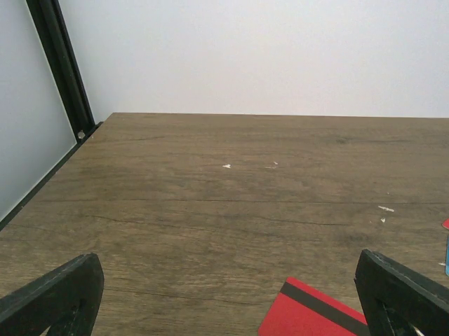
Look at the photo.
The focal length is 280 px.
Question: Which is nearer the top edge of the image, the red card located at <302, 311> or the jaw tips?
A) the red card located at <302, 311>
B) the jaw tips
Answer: B

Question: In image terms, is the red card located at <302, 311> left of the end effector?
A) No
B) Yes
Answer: A

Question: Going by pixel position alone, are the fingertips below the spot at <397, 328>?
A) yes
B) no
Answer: B

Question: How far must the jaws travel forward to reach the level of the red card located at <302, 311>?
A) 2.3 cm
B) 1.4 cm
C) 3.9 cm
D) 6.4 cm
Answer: D

